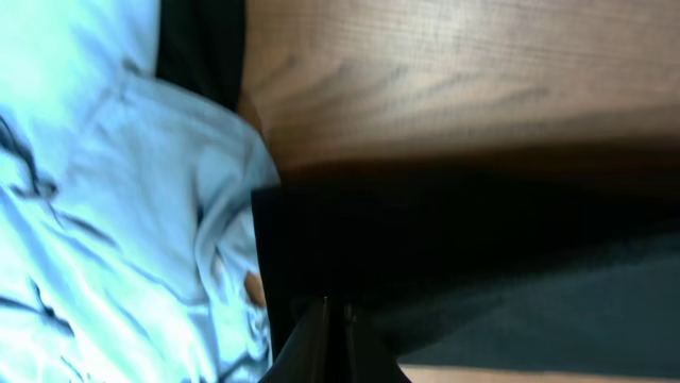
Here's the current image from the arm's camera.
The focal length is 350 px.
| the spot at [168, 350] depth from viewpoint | 0.253 metres |
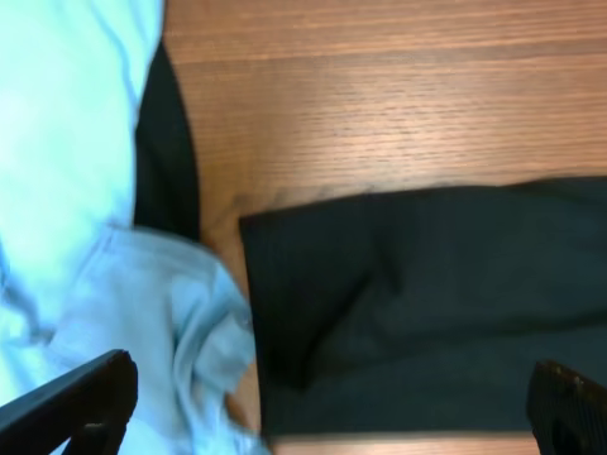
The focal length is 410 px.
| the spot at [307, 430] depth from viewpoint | 0.315 metres |
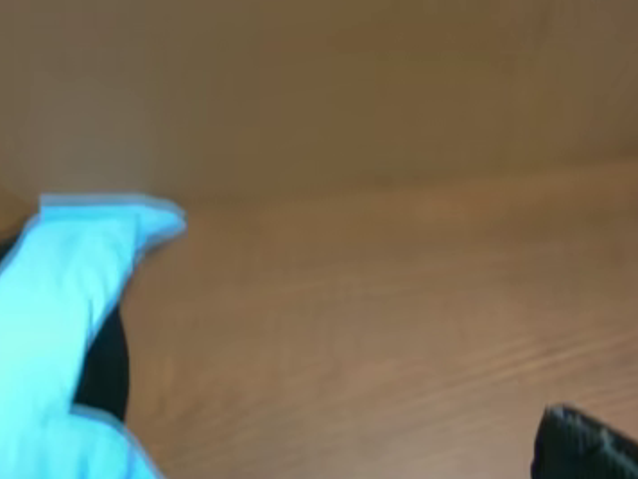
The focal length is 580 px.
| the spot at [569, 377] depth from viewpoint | 0.482 metres |
